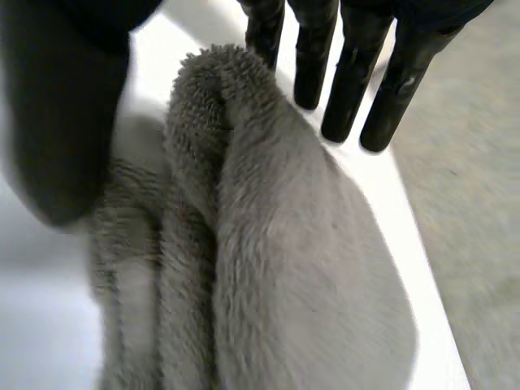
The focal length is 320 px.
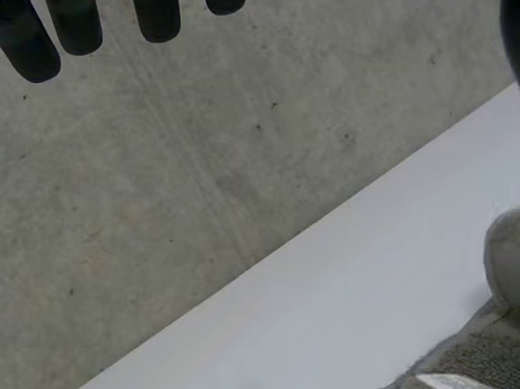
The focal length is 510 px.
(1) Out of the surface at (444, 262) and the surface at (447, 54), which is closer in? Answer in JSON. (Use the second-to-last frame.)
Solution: {"value": "surface at (444, 262)"}
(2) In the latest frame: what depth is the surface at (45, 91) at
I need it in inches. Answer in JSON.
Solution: {"value_in": 22.7}
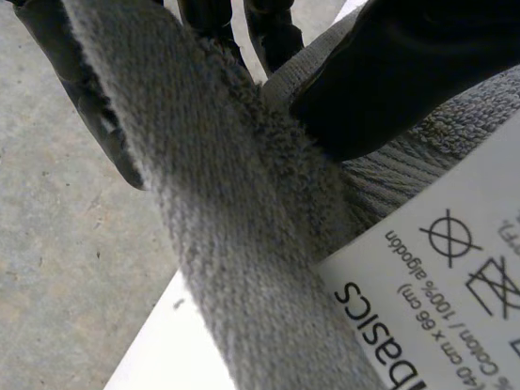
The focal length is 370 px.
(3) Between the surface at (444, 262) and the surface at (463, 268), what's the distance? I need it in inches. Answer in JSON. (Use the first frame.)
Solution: {"value_in": 1.3}
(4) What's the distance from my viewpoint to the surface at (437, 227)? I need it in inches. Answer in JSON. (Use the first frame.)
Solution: {"value_in": 25.4}
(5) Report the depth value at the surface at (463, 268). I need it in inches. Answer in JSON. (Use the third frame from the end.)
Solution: {"value_in": 23.3}
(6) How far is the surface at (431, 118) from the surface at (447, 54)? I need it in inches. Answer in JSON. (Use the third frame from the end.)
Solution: {"value_in": 6.5}
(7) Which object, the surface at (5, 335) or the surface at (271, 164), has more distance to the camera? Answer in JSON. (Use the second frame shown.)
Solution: {"value": "surface at (271, 164)"}
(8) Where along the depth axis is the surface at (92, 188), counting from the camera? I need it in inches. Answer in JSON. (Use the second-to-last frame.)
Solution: {"value_in": 23.4}
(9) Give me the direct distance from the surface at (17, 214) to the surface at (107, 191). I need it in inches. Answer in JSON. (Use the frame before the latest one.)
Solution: {"value_in": 4.0}
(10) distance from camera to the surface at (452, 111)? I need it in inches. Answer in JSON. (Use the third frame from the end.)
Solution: {"value_in": 27.4}
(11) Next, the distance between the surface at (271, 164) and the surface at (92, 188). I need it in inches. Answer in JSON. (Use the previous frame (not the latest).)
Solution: {"value_in": 9.2}
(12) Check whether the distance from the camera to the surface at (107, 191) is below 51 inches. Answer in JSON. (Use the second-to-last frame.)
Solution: {"value": true}
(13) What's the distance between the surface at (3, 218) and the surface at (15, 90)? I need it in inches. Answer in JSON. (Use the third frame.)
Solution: {"value_in": 6.2}
